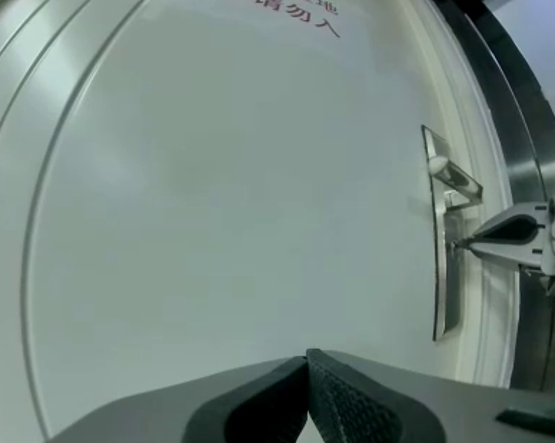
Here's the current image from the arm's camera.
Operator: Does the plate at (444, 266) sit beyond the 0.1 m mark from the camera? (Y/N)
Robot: Y
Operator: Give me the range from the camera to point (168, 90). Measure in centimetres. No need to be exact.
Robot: Approximately 17 cm
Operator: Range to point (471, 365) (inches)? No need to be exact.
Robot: Approximately 8 in
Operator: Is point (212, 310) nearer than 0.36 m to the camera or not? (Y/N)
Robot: Y
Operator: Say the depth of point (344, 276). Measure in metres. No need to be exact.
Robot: Approximately 0.19 m
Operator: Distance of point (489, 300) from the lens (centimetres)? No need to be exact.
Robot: Approximately 23 cm
